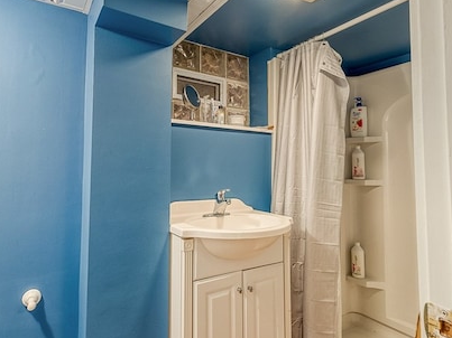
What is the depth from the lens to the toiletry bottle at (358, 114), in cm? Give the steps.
Edge pixels: (358, 96), (358, 137)
Actual size across the line of sight ≈ 30.6 cm
Size in pixels = 137 - 96 = 41 px
Focal length ≈ 270 px
Distance = focal length × actual size / size in pixels = 270 × 30.6 / 41 = 201.5 cm
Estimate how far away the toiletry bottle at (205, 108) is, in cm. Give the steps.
Edge pixels: (205, 95), (204, 122)
Actual size across the line of sight ≈ 16.1 cm
Size in pixels = √((205 - 204)² + (122 - 95)²) = 27 px
Distance = focal length × actual size / size in pixels = 270 × 16.1 / 27 = 161.0 cm
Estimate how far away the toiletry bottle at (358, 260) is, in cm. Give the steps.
Edge pixels: (358, 241), (357, 278)
Actual size across the line of sight ≈ 26.8 cm
Size in pixels = √((358 - 357)² + (278 - 241)²) = 37 px
Distance = focal length × actual size / size in pixels = 270 × 26.8 / 37 = 195.6 cm
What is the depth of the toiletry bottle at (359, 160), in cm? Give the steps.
Edge pixels: (358, 145), (358, 179)
Actual size across the line of sight ≈ 25.8 cm
Size in pixels = 179 - 145 = 34 px
Distance = focal length × actual size / size in pixels = 270 × 25.8 / 34 = 204.9 cm
